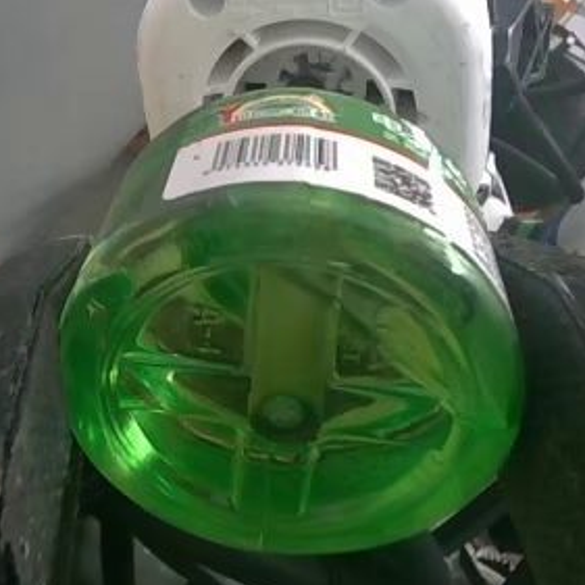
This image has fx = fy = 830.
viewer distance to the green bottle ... 7.8 centimeters
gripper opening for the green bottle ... 4.0 centimeters
